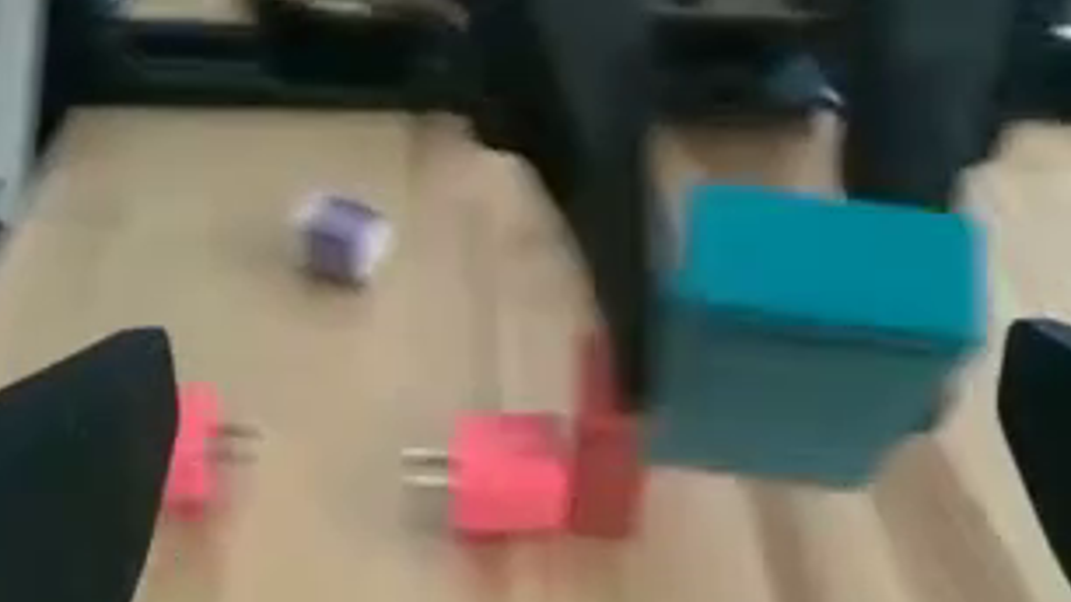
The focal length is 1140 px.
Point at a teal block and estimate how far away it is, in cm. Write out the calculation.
Position in the image: (827, 306)
Edges: (665, 320), (960, 358)
Apparent size = √((960 − 665)² + (358 − 320)²) = 297 px
True size ≈ 3.3 cm
Distance from the camera = focal length × true size ÷ apparent size = 1140 × 3.3 ÷ 297 = 12.7 cm
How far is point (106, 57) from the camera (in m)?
0.625
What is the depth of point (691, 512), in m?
0.407
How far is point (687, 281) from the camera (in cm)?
12.7
